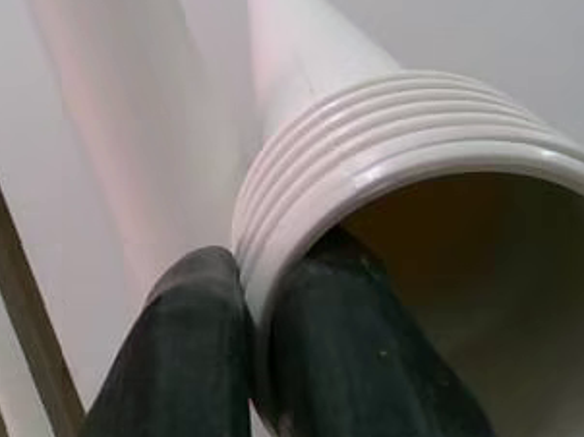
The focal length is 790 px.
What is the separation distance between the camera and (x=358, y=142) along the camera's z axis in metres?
0.088

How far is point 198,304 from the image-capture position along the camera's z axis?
71mm

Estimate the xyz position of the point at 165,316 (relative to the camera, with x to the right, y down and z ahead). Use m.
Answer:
(-0.012, 0.009, 0.071)

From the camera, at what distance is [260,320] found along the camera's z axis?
8.2cm

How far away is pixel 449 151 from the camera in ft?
0.275

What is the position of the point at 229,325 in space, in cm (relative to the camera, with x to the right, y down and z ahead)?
(-0.6, 1.0, 7.0)

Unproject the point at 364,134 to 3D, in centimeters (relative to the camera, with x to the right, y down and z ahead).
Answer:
(0.8, -0.9, 9.0)

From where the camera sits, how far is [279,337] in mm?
74

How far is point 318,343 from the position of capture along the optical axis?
0.068 meters

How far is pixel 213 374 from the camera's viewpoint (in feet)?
0.212

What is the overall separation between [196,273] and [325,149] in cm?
2.2

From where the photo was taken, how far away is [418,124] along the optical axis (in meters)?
0.089

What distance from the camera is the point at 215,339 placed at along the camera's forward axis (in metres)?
0.068
